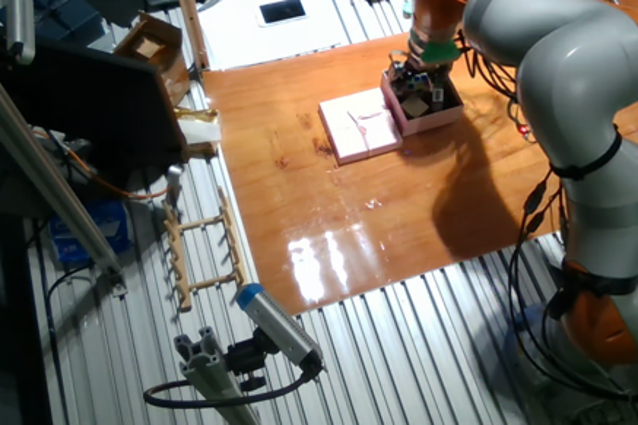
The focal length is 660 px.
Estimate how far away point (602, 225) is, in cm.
92.1
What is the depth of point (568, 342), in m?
0.982
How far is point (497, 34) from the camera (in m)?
0.991
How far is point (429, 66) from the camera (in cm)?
139.5
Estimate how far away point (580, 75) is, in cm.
82.9
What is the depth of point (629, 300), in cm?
93.7
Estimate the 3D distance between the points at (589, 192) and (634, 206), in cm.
6.3
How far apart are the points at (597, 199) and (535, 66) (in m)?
0.206
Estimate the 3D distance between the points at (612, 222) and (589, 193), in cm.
5.2
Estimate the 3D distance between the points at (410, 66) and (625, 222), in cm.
65.4
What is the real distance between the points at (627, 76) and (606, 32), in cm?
6.3
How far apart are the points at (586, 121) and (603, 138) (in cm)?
3.8
